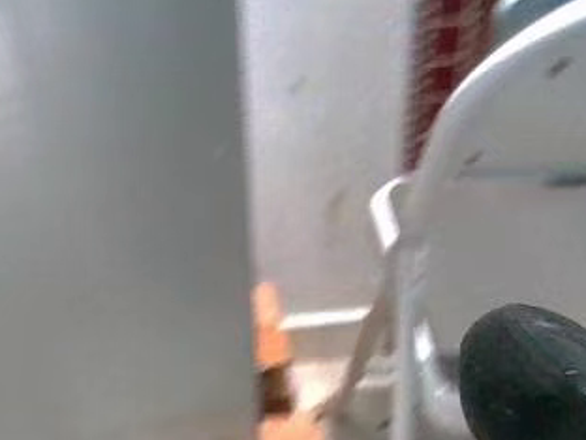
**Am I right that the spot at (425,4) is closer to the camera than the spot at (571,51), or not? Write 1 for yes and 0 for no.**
0

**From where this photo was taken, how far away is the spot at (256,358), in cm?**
Its depth is about 75.3 centimeters.

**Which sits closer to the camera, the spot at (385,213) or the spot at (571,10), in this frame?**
The spot at (571,10) is in front.

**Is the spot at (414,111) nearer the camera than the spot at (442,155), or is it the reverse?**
Should be the spot at (442,155).

